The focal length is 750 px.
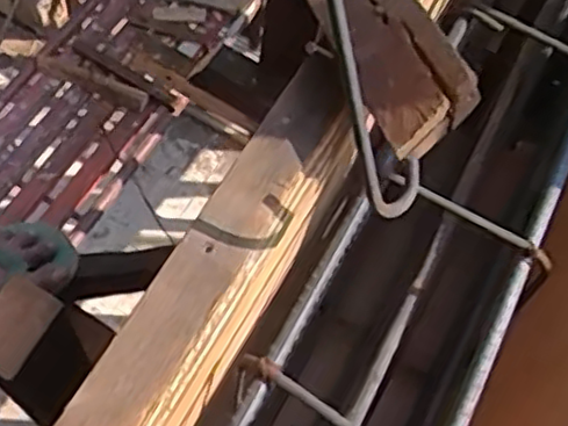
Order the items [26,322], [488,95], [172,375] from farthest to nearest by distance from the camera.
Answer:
[488,95] → [26,322] → [172,375]

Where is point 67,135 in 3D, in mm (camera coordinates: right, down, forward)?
(-671, -239, 2274)

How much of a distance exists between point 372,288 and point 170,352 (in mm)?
447

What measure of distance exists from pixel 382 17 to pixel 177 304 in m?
0.227

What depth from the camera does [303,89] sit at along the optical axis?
1.826 ft

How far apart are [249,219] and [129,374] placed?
0.395 feet

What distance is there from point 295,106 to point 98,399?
259mm

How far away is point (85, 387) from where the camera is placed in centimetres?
43.3

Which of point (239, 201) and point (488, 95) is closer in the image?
point (239, 201)

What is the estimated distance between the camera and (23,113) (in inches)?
90.99

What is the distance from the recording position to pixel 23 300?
24.09 inches

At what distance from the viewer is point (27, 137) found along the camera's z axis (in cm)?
222.6

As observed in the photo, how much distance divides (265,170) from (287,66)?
0.448 metres

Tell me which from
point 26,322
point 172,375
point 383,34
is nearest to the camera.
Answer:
point 172,375

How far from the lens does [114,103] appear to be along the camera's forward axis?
2.278m

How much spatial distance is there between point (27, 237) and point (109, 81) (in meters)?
1.543

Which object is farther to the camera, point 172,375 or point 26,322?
point 26,322

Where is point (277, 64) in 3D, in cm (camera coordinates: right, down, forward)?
(-0.9, -18.7, 93.6)

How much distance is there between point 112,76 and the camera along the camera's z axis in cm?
227.5

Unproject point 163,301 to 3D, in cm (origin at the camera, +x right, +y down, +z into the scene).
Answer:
(-7.3, 5.2, 45.7)

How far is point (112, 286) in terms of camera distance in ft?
2.861

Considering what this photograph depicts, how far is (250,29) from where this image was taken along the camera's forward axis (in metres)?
2.475
